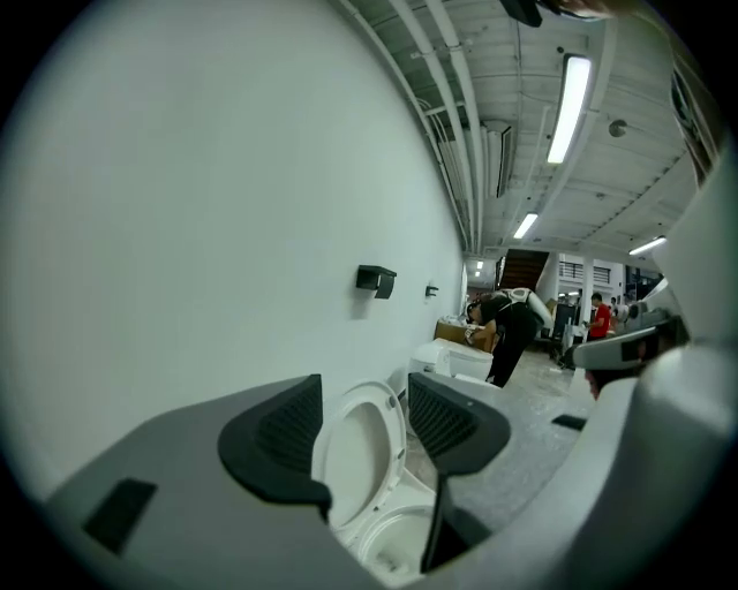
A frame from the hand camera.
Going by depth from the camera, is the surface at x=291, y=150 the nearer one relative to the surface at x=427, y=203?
Yes.

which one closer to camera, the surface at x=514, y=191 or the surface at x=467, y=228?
The surface at x=514, y=191.

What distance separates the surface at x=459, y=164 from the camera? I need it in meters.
1.53m.

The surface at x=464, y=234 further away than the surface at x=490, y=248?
No.

